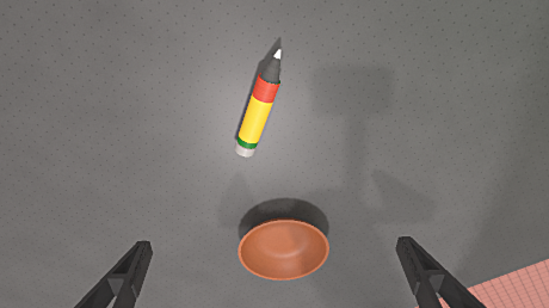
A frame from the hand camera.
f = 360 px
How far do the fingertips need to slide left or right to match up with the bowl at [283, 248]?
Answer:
2.0 centimeters to the right
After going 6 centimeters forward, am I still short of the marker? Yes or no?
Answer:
yes
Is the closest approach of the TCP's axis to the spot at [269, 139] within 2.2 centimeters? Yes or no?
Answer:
no
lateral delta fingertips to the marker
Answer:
0.8 centimeters to the left
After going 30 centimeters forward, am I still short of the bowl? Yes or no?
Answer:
no
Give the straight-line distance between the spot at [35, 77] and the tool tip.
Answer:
25.5 centimeters
